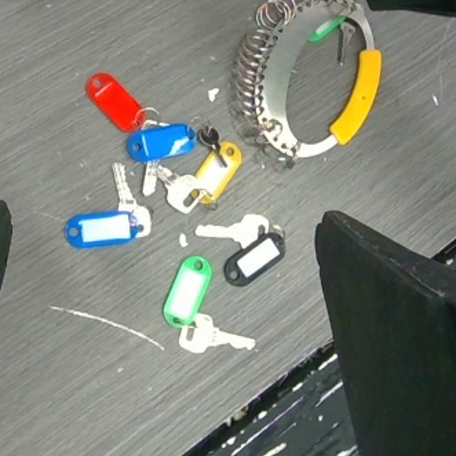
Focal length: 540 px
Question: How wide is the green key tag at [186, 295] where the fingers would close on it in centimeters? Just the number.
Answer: 2.2

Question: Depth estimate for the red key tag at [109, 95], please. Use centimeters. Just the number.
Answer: 36.9

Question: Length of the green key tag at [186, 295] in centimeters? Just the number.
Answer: 4.8

